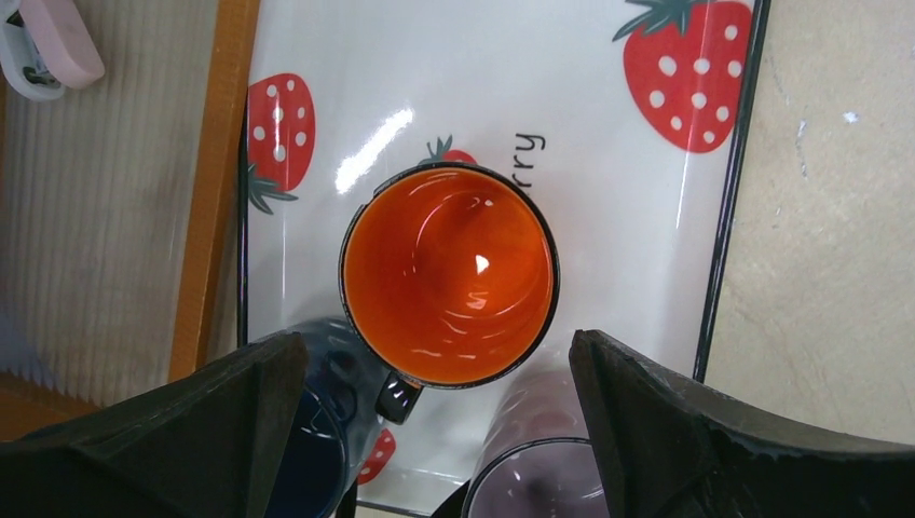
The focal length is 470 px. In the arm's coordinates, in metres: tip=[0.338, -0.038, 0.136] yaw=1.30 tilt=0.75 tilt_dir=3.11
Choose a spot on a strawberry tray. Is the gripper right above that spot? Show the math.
Strawberry tray: at (586, 96)
Spot straight below the gripper: (491, 288)
Gap right in the picture ≈ 0.048 m
Gap up in the picture ≈ 0.101 m
Picture right, in the arm's axes = (cos(yaw), sin(yaw)) = (cos(1.30), sin(1.30)) = (0.267, 0.964)
Picture up, in the arm's axes = (-sin(yaw), cos(yaw)) = (-0.964, 0.267)
Move = gap right · picture right + gap up · picture up = 0.048 · (0.267, 0.964) + 0.101 · (-0.964, 0.267) = (-0.085, 0.073) m
Goal = tip + move = (0.338, -0.038) + (-0.085, 0.073) = (0.253, 0.035) m
Length of the move = √((-0.085)² + 0.073²) = 0.112 m
Lined up (within 0.02 m)? 0.112 ≥ 0.02, so no
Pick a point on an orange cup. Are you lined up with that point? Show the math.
Orange cup: at (449, 263)
Spot straight below the gripper: (491, 288)
Gap right in the picture ≈ -0.023 m
Gap up in the picture ≈ 0.013 m
Picture right, in the arm's axes = (cos(yaw), sin(yaw)) = (cos(1.30), sin(1.30)) = (0.267, 0.964)
Picture up, in the arm's axes = (-sin(yaw), cos(yaw)) = (-0.964, 0.267)
Move = gap right · picture right + gap up · picture up = -0.023 · (0.267, 0.964) + 0.013 · (-0.964, 0.267) = (-0.019, -0.019) m
Goal = tip + move = (0.338, -0.038) + (-0.019, -0.019) = (0.319, -0.057) m
Length of the move = √((-0.019)² + (-0.019)²) = 0.027 m
Lined up (within 0.02 m)? 0.027 ≥ 0.02, so no
